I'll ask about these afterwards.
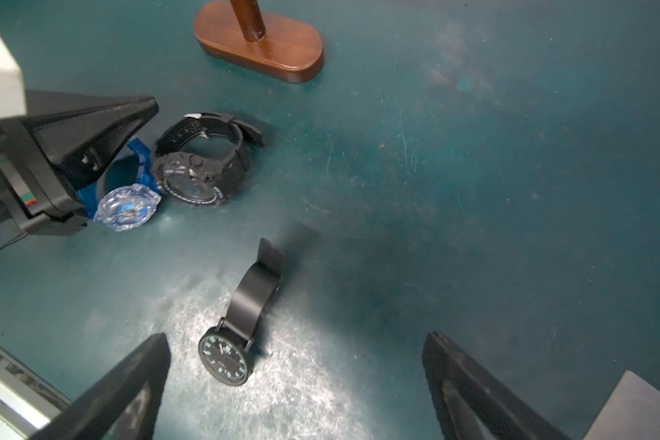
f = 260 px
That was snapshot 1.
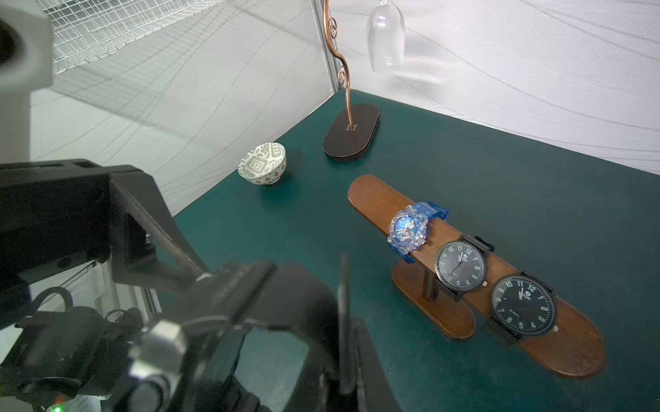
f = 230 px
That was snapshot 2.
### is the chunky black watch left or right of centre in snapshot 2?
Right.

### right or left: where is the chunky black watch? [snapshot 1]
Left.

